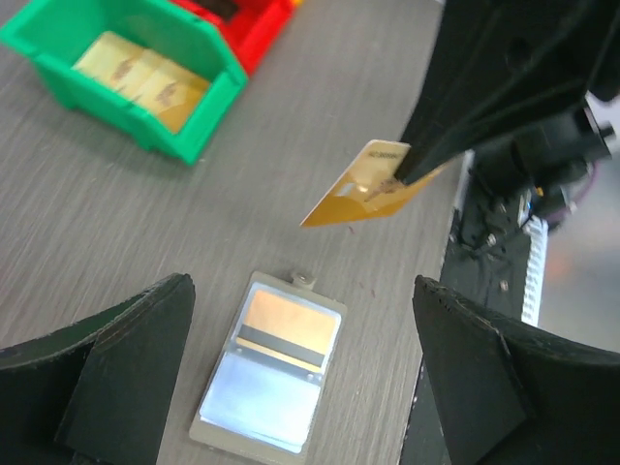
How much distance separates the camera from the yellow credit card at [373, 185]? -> 176mm.
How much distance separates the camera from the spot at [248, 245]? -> 390mm.
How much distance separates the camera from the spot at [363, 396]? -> 374mm.
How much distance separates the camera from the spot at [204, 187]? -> 398mm.
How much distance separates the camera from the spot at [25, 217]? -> 354mm.
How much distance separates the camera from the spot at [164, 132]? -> 339mm.
